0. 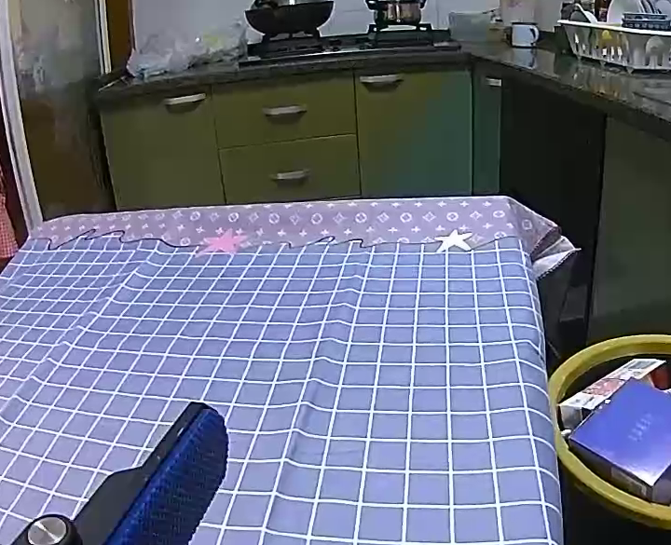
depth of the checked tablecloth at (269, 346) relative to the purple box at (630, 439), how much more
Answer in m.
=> about 0.122 meters
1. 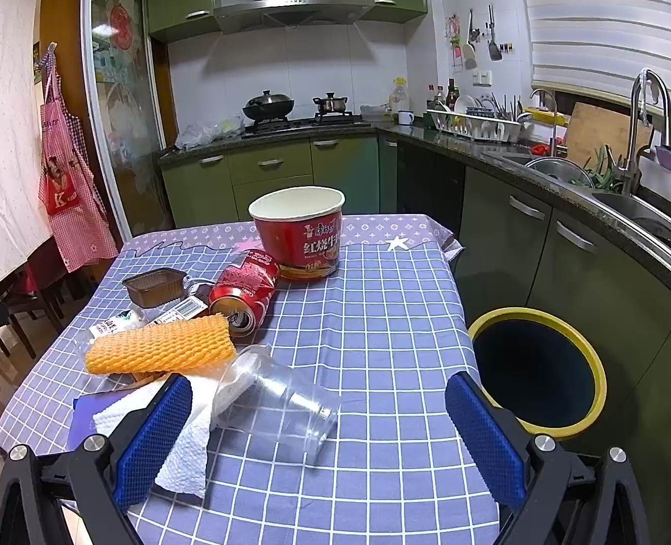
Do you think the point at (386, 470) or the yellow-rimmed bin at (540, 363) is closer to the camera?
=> the point at (386, 470)
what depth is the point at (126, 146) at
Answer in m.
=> about 1.126 meters
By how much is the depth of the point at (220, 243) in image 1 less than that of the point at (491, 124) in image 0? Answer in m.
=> 1.144 meters
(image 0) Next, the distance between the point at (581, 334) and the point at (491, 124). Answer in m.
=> about 0.756 meters
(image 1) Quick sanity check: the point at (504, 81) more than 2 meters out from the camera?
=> no
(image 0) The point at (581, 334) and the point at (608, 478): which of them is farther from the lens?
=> the point at (581, 334)
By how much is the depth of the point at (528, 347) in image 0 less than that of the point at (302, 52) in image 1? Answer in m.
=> 1.350 meters
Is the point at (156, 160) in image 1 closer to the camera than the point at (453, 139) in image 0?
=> yes
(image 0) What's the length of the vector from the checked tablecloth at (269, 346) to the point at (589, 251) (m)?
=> about 0.933 meters
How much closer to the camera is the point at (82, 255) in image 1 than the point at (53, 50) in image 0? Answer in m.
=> 0.435 meters
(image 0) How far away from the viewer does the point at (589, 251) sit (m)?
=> about 1.171 meters
